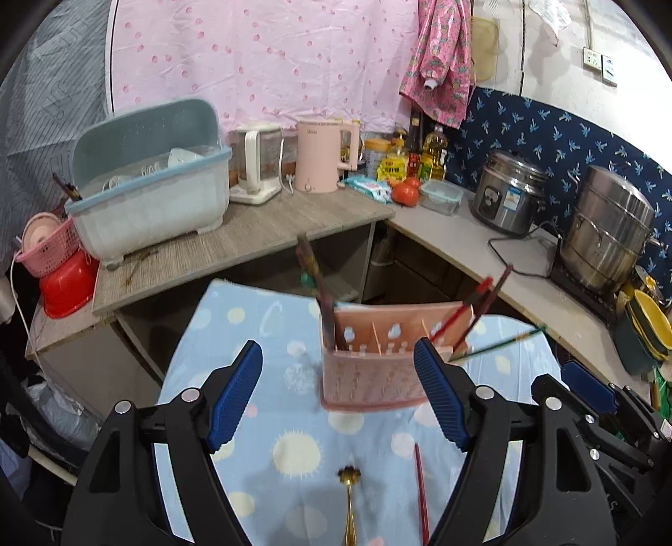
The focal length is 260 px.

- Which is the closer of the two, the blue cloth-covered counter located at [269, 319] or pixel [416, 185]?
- the blue cloth-covered counter located at [269, 319]
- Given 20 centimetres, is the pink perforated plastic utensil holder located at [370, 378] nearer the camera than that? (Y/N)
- N
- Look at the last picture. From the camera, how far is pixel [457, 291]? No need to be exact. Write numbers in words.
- seventy-four centimetres
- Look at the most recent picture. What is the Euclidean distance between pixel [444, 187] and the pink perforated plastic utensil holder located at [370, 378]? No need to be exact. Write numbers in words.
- eighty-one centimetres
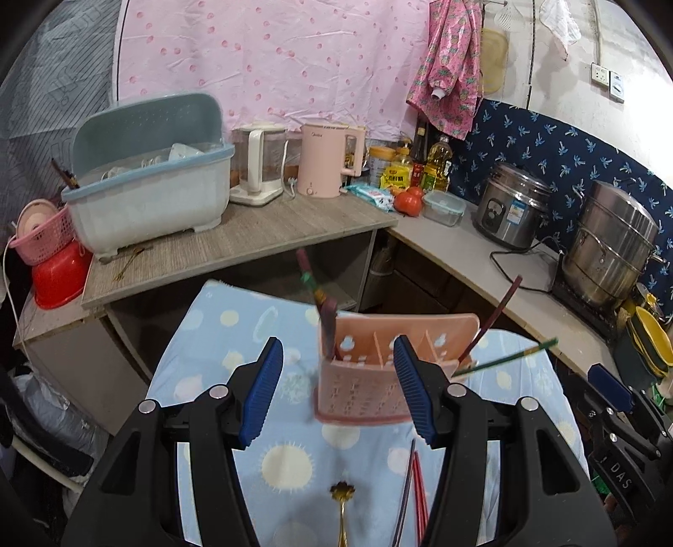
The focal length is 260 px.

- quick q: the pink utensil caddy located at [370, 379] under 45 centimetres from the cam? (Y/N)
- Y
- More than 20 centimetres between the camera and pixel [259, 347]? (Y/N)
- Y
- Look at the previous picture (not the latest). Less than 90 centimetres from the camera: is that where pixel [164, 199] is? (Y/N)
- Y
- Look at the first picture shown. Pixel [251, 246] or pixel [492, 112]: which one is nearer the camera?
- pixel [251, 246]
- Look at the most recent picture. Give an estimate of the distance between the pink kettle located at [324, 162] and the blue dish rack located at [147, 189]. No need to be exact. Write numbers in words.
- fifty centimetres
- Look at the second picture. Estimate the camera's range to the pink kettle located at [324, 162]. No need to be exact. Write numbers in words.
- seventy-two centimetres
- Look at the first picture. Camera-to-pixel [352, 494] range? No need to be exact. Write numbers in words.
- twenty-three centimetres
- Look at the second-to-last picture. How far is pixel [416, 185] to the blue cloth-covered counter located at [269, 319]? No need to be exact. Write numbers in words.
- sixty-eight centimetres
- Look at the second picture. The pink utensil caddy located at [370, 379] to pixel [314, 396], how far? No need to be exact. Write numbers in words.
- fourteen centimetres
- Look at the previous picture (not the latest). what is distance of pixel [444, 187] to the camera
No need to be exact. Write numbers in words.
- eighty-five centimetres
